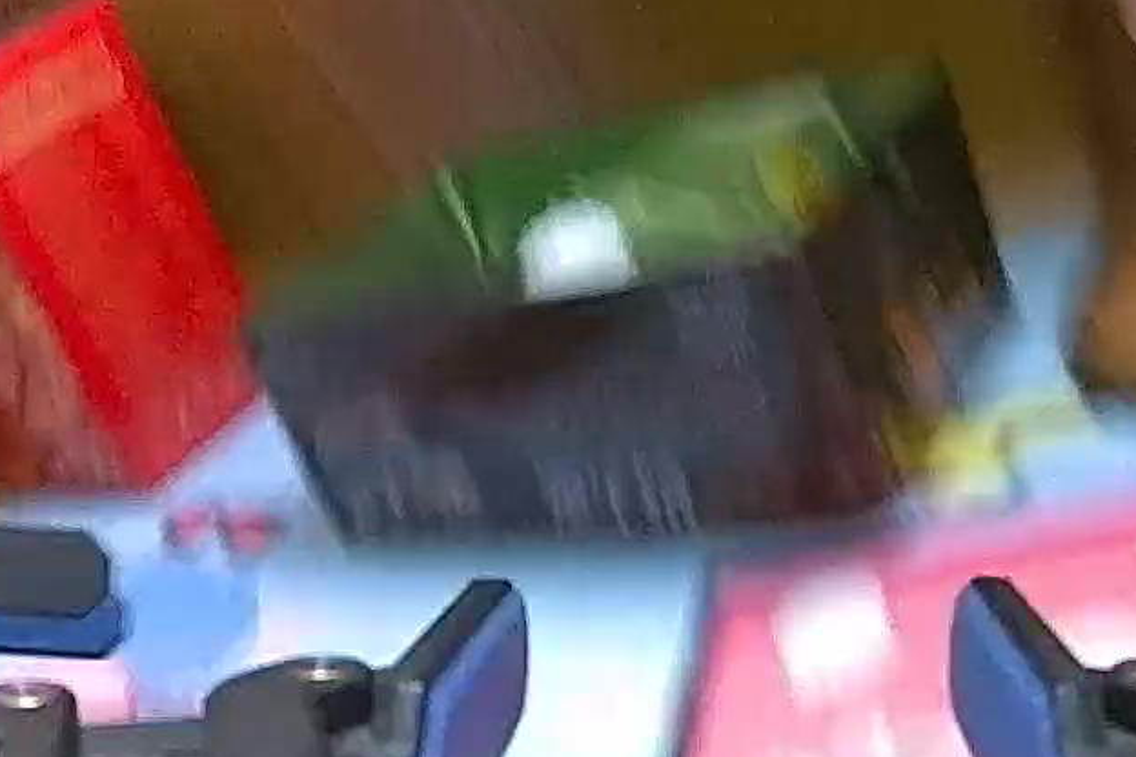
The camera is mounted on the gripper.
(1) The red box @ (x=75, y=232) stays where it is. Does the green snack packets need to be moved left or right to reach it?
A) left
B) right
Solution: A
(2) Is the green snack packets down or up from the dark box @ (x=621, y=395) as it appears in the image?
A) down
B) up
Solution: B
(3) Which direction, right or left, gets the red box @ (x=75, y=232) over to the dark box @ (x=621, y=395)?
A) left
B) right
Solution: B
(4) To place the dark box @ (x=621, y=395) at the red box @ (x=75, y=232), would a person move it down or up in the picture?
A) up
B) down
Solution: A
